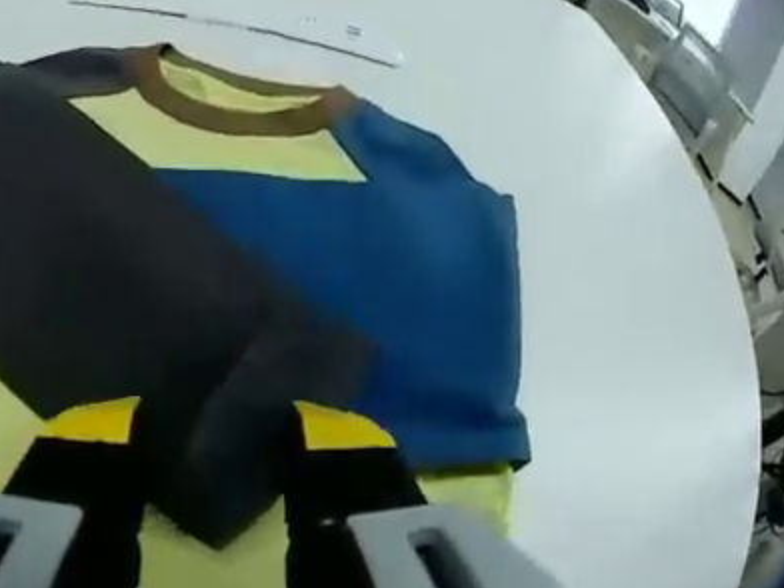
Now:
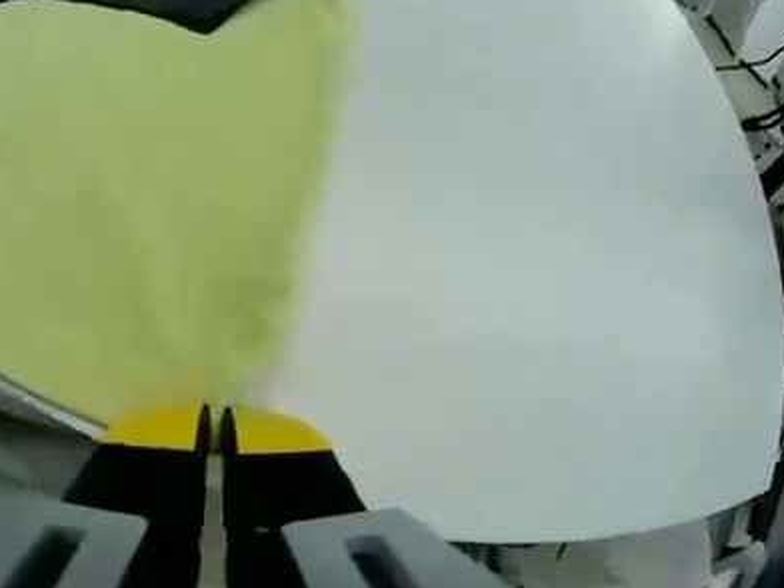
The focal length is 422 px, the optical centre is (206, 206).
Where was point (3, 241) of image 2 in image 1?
out of view
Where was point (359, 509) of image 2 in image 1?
on the gripper
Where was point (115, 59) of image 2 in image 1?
out of view
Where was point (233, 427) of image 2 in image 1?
on the gripper
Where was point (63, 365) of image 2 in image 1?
out of view
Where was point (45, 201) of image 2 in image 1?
out of view
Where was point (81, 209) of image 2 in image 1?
out of view
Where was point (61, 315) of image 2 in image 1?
out of view
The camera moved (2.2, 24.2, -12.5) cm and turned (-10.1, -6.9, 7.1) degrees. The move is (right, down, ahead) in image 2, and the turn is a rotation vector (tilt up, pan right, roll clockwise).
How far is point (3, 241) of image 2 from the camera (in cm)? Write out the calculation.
In image 1: out of view, so can't triangulate
Depth: about 15.4 cm
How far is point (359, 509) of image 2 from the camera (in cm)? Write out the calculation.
In image 1: it moves with the camera, so can't triangulate
Depth: about 6.0 cm
